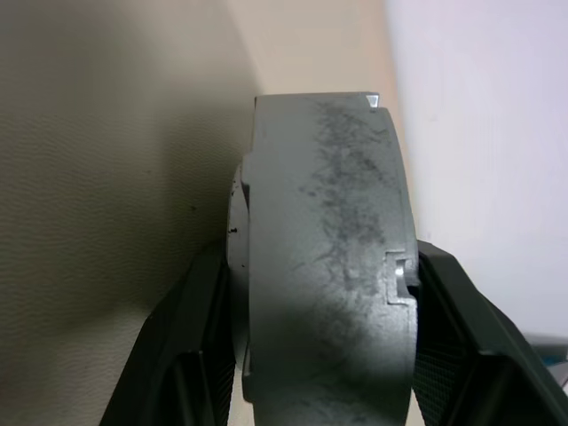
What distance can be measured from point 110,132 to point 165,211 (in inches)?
0.92

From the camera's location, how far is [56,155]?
7.4 cm

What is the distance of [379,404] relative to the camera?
2.53 inches

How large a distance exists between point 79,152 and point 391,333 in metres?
0.075

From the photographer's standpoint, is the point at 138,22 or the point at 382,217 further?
the point at 138,22

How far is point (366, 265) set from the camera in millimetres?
64

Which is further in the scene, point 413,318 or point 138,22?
point 138,22

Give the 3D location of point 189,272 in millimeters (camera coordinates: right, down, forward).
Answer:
(-20, 12, 72)

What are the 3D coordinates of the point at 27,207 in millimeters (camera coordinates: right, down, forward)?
(-51, -1, 69)

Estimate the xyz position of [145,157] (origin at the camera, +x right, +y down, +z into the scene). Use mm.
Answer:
(-36, -15, 90)

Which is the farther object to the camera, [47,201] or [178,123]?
[178,123]

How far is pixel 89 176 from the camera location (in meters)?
0.078

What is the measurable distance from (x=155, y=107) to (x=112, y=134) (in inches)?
0.62

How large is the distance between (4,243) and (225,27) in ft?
0.316

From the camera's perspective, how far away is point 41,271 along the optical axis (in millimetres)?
69

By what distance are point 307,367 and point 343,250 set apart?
2.2cm

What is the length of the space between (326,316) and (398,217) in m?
0.023

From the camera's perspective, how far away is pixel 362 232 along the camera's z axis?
0.214 ft

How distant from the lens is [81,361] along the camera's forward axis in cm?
7.2

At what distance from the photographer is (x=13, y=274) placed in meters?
0.065

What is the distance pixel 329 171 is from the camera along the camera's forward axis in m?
0.070
